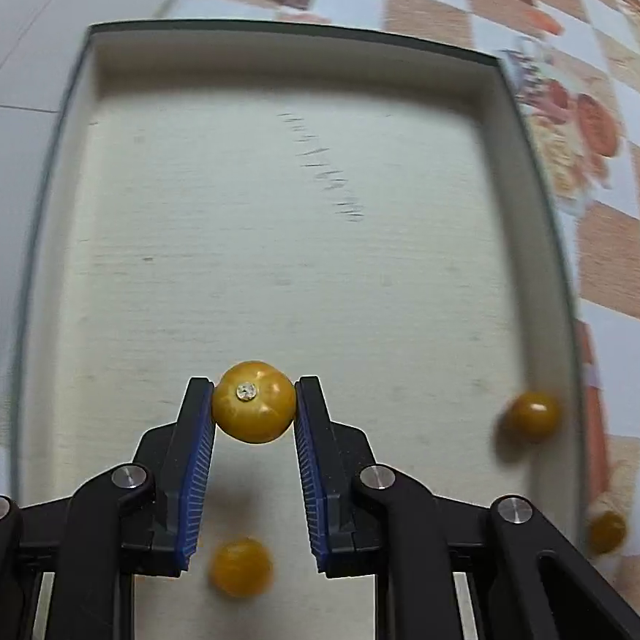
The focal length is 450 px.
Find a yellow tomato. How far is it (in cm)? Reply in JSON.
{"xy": [251, 396], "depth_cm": 11.1}
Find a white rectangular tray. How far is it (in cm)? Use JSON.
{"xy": [325, 202], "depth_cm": 19.3}
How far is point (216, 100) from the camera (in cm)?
20.8
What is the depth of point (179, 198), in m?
0.191
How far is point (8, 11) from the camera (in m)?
1.033
